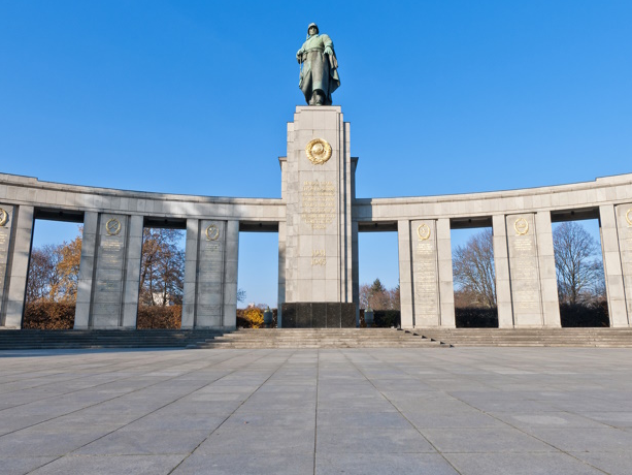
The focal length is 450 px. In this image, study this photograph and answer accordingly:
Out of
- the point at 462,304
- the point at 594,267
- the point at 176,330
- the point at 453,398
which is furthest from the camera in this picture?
the point at 462,304

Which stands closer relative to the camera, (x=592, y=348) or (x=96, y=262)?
(x=592, y=348)

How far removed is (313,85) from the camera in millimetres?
33957

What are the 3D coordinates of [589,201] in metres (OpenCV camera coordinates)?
(19.39, -2.53, 31.41)

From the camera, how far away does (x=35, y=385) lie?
8.59 m

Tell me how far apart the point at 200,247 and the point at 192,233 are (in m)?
1.20

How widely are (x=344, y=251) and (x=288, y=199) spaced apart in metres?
6.17

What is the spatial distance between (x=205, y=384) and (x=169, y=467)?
5.38 metres

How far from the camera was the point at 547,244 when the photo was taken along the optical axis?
31605 millimetres

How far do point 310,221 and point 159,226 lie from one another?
1355 cm

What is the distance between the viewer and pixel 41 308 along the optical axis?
36.1 m

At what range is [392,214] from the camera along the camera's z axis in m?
34.6

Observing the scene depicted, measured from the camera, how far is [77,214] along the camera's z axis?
3310cm

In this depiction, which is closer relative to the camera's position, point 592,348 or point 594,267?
point 592,348

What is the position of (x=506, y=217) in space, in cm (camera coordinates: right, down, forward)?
(1422, -150, 3307)

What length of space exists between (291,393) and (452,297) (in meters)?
27.6

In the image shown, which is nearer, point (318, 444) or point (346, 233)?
point (318, 444)

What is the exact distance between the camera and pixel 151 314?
38978mm

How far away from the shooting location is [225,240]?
34108mm

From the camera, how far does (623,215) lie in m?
30.6

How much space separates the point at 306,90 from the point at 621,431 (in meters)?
33.2

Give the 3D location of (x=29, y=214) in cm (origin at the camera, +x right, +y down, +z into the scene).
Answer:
(-1988, -161, 3115)

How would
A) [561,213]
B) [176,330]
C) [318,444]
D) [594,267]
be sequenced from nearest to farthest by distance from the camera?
[318,444] < [176,330] < [561,213] < [594,267]
